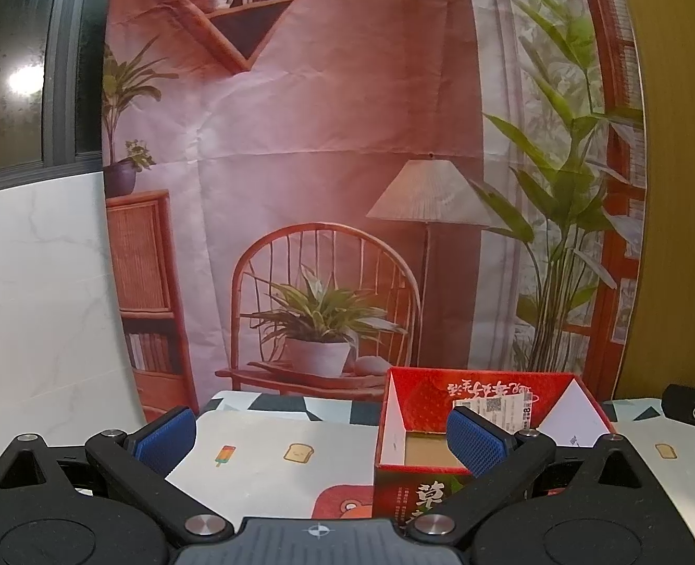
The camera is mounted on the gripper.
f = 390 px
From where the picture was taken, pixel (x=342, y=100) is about 69.2 cm away.
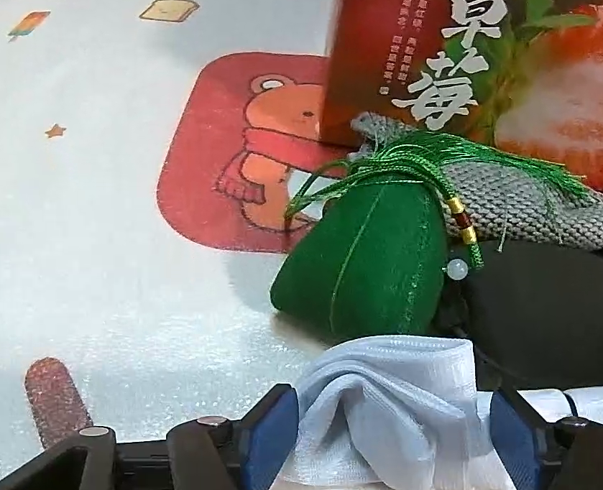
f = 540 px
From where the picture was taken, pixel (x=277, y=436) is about 11.6 cm away.
